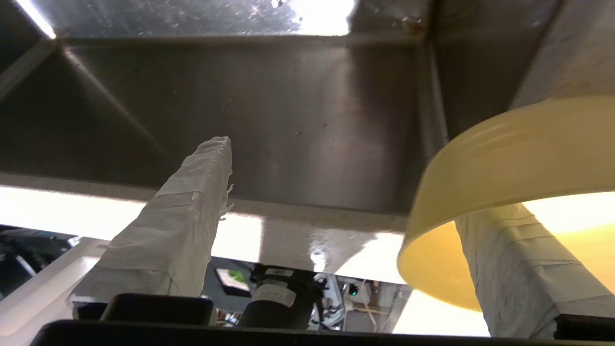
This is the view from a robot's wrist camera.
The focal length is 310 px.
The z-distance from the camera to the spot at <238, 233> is 0.27 m.
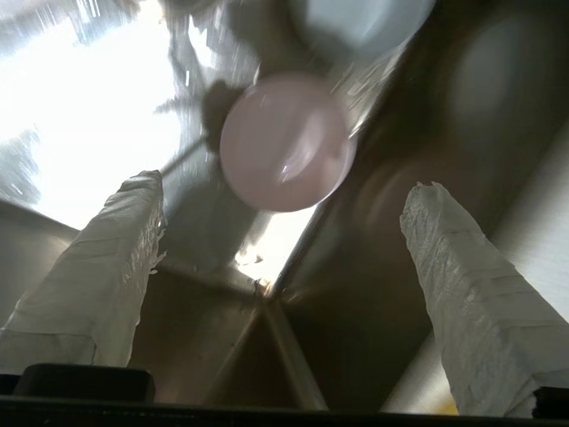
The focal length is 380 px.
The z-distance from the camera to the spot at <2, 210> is 0.33 m.
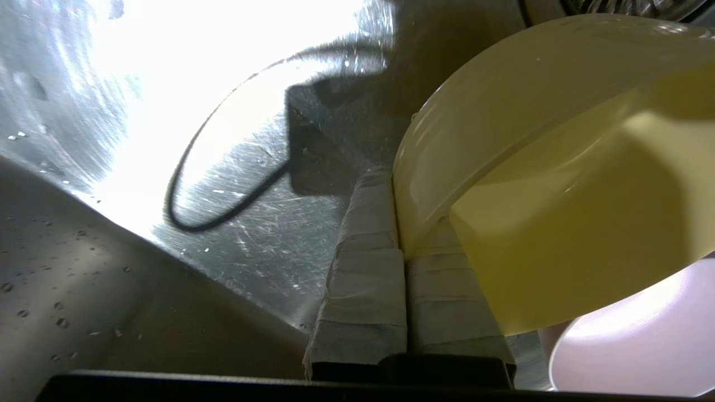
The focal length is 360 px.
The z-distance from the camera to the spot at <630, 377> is 0.24 m.
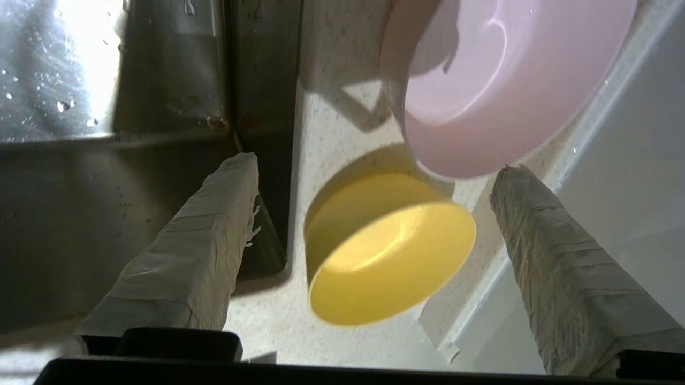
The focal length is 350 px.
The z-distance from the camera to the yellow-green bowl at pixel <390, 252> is 0.28 m.
